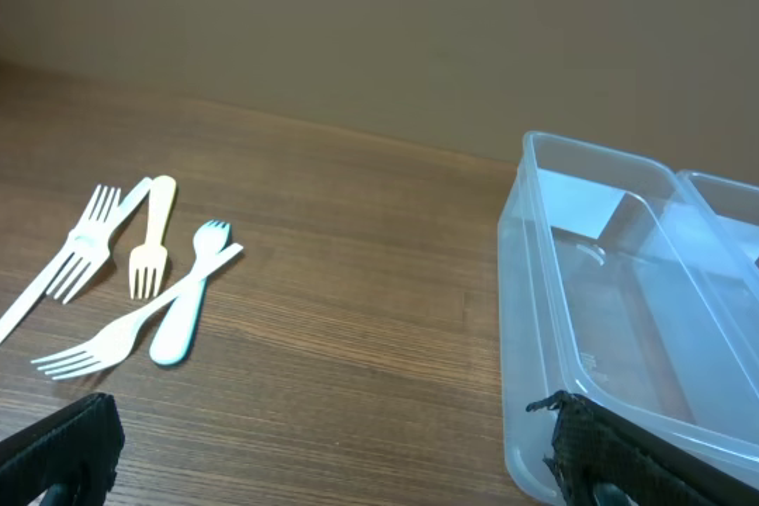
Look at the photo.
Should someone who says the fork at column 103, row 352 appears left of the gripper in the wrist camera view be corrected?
No
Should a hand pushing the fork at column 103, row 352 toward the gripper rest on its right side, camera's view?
No
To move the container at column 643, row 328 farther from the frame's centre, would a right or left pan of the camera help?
Left
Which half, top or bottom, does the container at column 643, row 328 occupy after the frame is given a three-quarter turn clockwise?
Top
